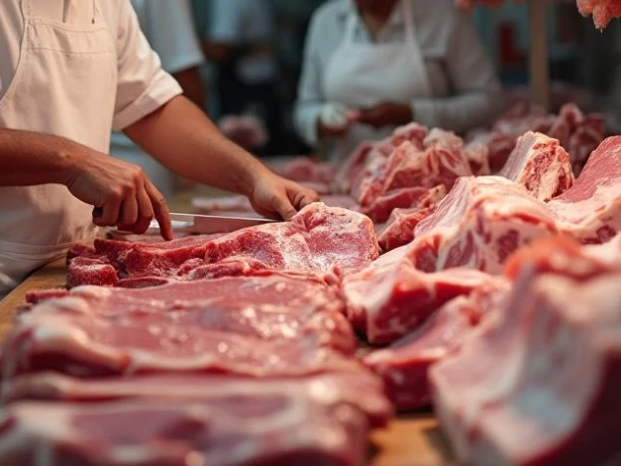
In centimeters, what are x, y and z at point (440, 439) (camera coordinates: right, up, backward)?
(21, -33, -200)

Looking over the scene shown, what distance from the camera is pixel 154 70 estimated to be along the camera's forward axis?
4.00m

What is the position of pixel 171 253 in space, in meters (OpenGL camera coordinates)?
(-0.35, -0.05, -3.13)

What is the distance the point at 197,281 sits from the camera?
2.72 meters

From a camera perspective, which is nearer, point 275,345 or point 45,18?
point 275,345

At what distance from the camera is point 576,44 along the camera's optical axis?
10.0 m

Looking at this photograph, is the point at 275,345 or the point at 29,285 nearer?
the point at 275,345

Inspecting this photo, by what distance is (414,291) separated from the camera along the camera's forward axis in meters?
2.37

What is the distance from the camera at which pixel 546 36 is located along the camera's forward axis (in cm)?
581

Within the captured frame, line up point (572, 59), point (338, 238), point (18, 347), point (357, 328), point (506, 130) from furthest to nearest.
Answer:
point (572, 59) → point (506, 130) → point (338, 238) → point (357, 328) → point (18, 347)

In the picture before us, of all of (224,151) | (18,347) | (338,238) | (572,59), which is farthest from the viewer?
(572,59)

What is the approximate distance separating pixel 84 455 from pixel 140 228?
1.55m

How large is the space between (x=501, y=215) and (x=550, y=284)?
721mm

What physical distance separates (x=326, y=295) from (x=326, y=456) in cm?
90

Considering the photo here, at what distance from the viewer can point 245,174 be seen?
3.85 m

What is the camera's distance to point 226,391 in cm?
184

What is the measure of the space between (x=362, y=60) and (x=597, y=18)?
3.06 m

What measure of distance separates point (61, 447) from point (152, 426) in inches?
5.2

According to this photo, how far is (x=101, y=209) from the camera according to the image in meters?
3.06

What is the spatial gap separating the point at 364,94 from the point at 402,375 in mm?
4116

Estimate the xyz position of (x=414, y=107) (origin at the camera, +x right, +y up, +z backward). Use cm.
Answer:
(48, 58, -579)

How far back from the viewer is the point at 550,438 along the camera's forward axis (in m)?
1.63
